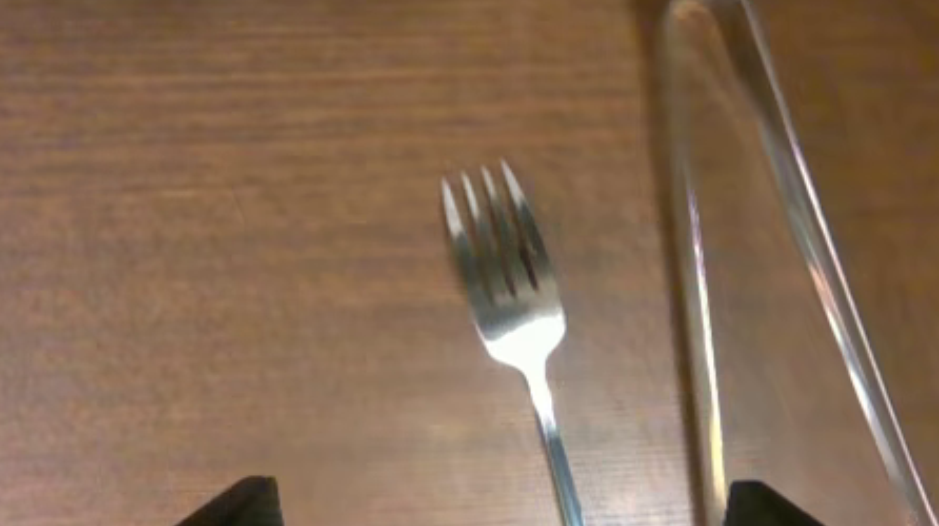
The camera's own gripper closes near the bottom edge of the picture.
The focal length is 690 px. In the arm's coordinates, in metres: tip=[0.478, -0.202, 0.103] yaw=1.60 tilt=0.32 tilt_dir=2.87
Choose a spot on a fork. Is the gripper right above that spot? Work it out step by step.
Fork: at (493, 243)
Where the gripper would land: (461, 334)
Error right in the picture: about 0.010 m
Error up in the picture: about 0.028 m
Picture right, in the arm's axes = (cos(yaw), sin(yaw)) = (cos(1.60), sin(1.60)) = (-0.029, 1.000)
Picture up, in the arm's axes = (-sin(yaw), cos(yaw)) = (-1.000, -0.029)
Move = error right * picture right + error up * picture up = 0.010 * (-0.029, 1.000) + 0.028 * (-1.000, -0.029) = (-0.028, 0.009) m
Target = tip + move = (0.478, -0.202) + (-0.028, 0.009) = (0.450, -0.193) m
Distance to move = sqrt((-0.028)^2 + 0.009^2) = 0.029 m
Lined up (within 0.02 m)? 0.029 >= 0.02, so no
